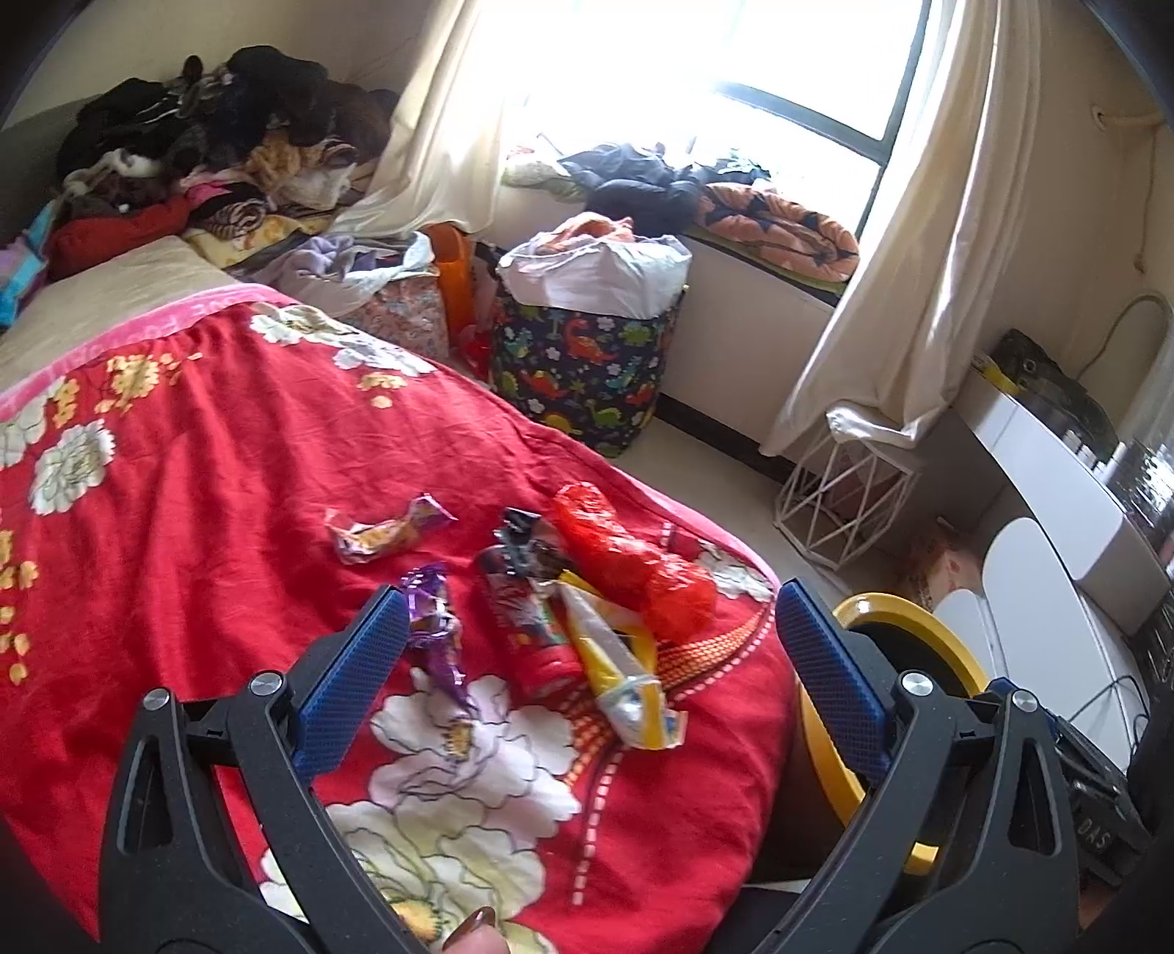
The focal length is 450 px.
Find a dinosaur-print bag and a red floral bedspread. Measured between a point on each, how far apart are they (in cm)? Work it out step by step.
Dinosaur-print bag: at (585, 376), depth ≈ 117.5 cm
Red floral bedspread: at (234, 475), depth ≈ 25.1 cm
Offset across the image ≈ 34.9 cm
Depth offset = 117.5 - 25.1 = 92.4 cm
Straight-line distance = √(offset across the image² + depth offset²) = √(34.9² + 92.4²) = 98.8 cm
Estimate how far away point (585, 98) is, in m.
1.507
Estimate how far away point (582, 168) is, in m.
1.381
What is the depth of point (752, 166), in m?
1.229
